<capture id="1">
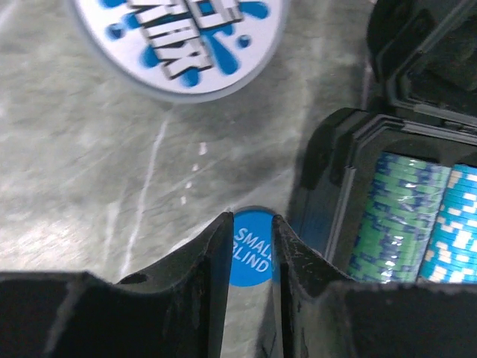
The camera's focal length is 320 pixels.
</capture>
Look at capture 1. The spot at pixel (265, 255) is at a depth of 20.0 cm.
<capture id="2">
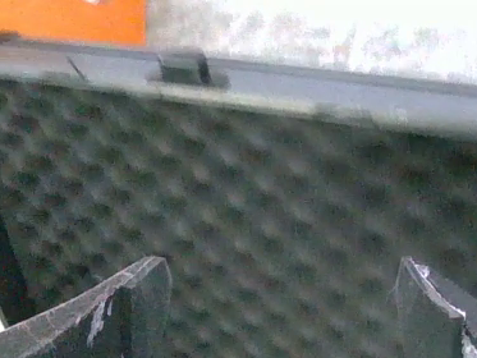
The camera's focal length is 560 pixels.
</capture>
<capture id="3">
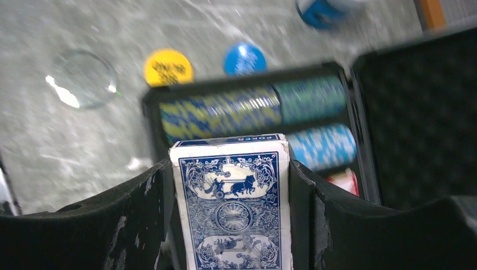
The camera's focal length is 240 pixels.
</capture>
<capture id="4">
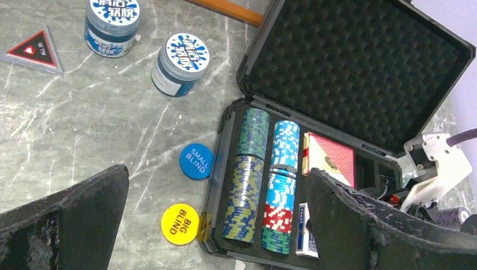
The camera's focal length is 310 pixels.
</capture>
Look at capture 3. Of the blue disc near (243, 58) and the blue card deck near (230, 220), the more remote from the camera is the blue disc.
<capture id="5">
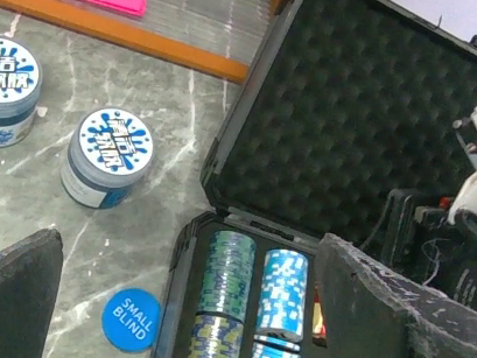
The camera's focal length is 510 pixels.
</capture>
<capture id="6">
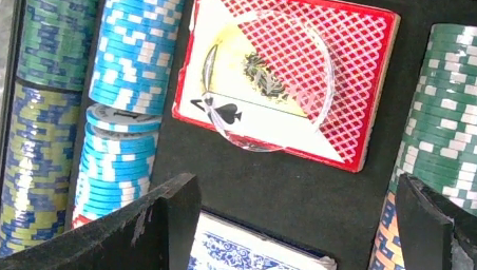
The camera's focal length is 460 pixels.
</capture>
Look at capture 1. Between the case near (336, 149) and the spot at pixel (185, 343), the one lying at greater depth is the case near (336, 149).
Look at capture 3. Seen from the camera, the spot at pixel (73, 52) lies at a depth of 24.9 cm.
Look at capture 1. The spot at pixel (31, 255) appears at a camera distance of 16.9 cm.
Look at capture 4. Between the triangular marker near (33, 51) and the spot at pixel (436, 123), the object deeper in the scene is the spot at pixel (436, 123).
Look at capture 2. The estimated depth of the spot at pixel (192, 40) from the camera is 46.4 cm.
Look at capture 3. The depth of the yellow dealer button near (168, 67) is 26.3 cm.
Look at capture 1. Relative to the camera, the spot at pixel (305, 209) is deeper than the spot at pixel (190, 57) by 8.3 cm.
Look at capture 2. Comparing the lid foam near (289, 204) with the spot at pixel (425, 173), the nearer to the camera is the spot at pixel (425, 173).
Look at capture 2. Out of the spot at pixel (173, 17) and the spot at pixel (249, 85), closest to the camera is the spot at pixel (249, 85).
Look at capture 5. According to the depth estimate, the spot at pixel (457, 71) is 45.1 cm from the camera.
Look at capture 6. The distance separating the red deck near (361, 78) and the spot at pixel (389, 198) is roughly 4.8 cm.
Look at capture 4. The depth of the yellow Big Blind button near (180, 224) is 39.0 cm.
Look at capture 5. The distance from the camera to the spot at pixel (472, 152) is 32.5 cm.
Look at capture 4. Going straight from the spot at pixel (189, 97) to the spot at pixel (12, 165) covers 23.6 cm.
